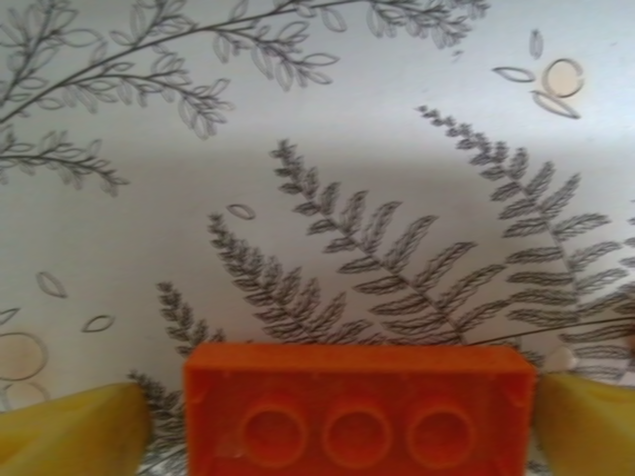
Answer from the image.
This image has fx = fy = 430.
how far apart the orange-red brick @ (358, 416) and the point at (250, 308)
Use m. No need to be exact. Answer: Roughly 0.03 metres.
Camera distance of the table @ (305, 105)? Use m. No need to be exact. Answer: That's 0.08 metres.
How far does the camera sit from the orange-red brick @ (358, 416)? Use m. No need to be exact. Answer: Close to 0.08 metres.
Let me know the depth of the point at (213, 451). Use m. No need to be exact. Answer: Its depth is about 0.09 metres.
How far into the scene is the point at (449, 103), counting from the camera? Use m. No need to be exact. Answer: Roughly 0.08 metres from the viewpoint.
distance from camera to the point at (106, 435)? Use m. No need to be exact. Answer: Somewhere near 0.08 metres.
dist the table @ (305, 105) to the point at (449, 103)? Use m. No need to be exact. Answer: The distance is about 0.03 metres.
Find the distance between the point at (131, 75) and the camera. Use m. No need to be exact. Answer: It's 0.08 metres away.
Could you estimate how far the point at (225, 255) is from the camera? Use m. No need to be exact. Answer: 0.09 metres.
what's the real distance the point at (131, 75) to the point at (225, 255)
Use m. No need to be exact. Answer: That's roughly 0.04 metres.
